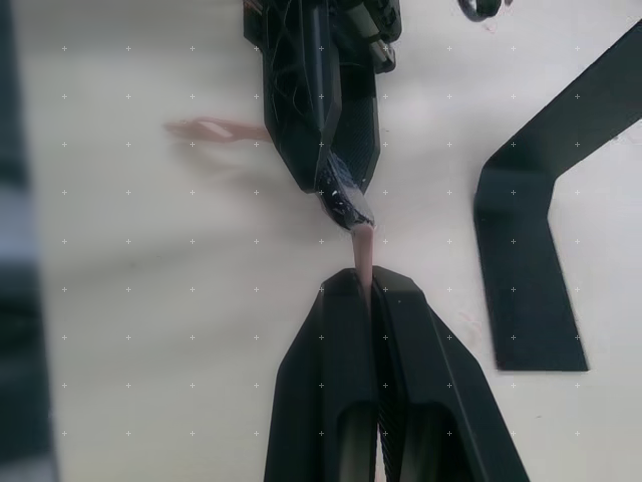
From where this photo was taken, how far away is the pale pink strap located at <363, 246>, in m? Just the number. 0.093
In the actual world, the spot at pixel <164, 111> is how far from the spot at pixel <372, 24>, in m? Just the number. 0.121
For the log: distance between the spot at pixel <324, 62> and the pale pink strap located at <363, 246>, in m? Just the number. 0.066
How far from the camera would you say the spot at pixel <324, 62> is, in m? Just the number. 0.125
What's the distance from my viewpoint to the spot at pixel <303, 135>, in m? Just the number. 0.127
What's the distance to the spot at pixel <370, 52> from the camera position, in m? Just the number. 0.177
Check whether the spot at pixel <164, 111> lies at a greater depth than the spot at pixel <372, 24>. yes
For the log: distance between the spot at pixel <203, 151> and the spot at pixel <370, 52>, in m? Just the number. 0.098
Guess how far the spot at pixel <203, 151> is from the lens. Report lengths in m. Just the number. 0.211
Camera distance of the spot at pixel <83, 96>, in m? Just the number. 0.211
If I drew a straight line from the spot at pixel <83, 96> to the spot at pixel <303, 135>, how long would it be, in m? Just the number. 0.154
